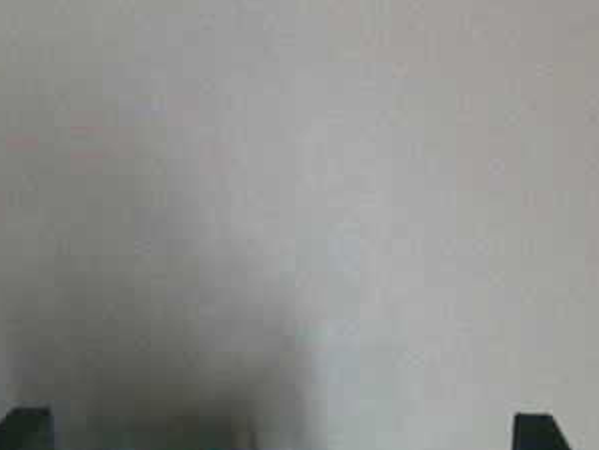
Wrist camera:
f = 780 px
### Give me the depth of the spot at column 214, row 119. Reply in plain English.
The range from the camera to the spot at column 214, row 119 is 0.367 m.

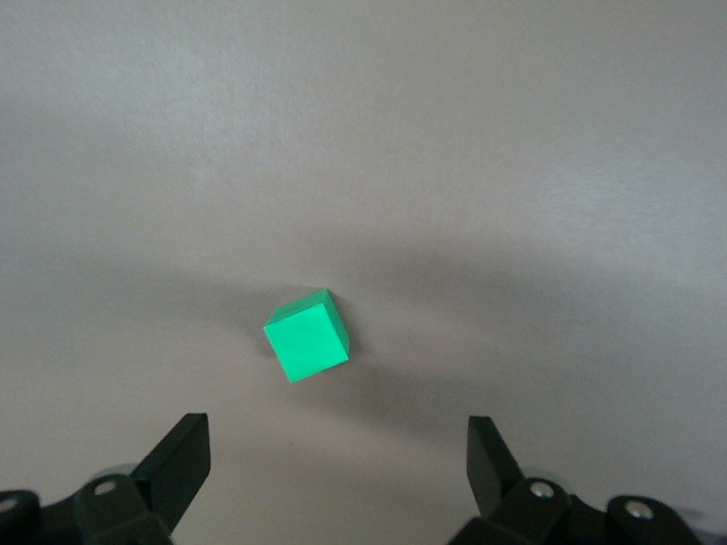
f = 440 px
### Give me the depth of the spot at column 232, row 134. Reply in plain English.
The range from the camera to the spot at column 232, row 134 is 0.242 m.

